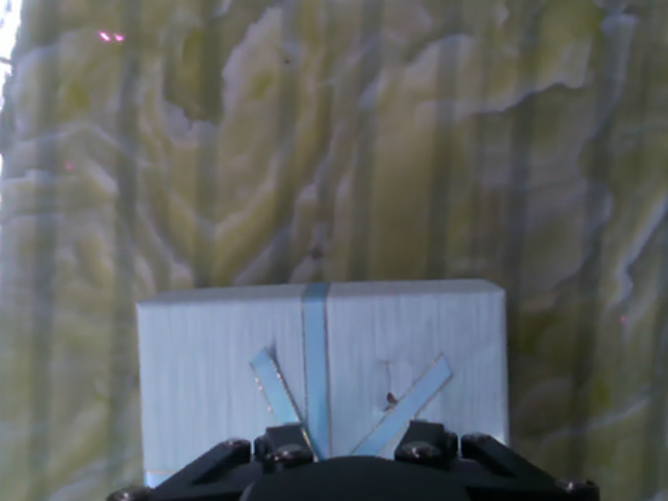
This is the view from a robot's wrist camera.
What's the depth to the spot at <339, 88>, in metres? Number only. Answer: 0.334
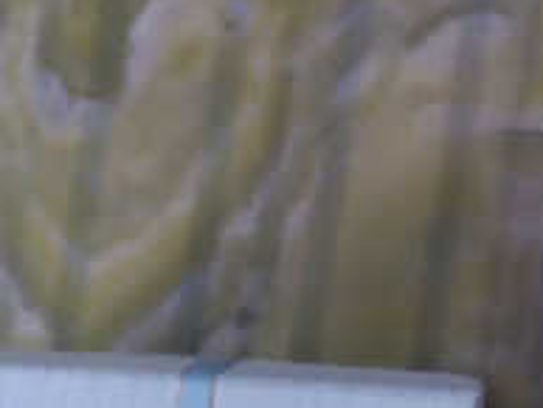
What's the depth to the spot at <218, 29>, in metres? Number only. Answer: 0.436
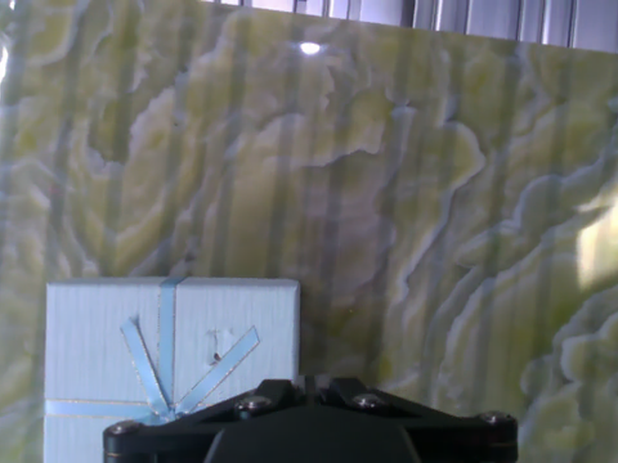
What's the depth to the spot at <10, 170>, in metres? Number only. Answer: 0.422
